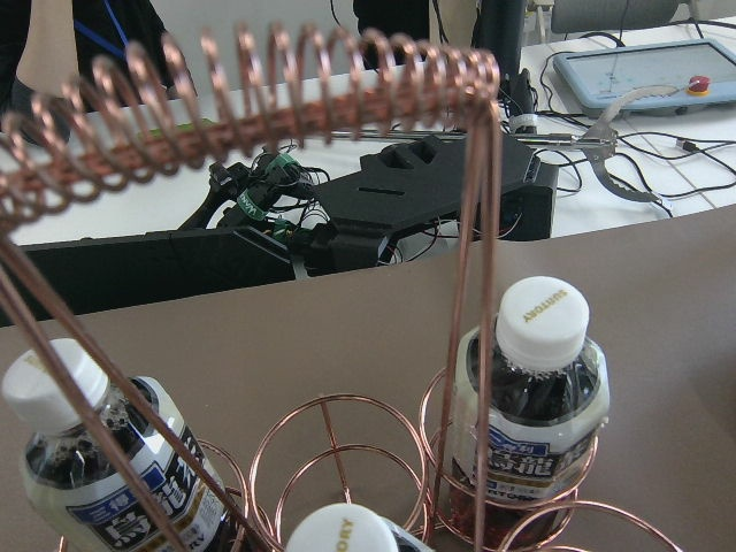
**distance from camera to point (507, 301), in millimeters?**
Maybe 190 millimeters.

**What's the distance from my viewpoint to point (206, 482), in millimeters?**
Roughly 190 millimeters from the viewpoint.

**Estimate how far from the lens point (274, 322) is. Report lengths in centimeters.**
47.8 centimeters.

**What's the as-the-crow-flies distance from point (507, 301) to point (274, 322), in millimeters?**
Somewhere around 319 millimeters.

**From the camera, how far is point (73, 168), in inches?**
Depth: 3.3 inches.

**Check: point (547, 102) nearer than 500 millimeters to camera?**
No.

